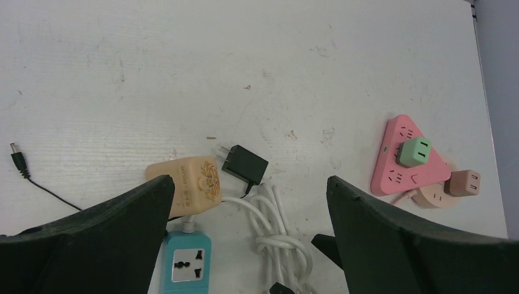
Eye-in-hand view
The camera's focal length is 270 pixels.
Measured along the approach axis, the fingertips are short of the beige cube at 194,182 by 5.5cm.
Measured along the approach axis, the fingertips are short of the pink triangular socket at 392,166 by 17.9cm.
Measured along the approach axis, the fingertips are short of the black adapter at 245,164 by 11.8cm.
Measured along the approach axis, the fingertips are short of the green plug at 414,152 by 17.3cm.
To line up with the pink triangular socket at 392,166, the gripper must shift right.
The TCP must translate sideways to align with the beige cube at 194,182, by 5.7cm left.
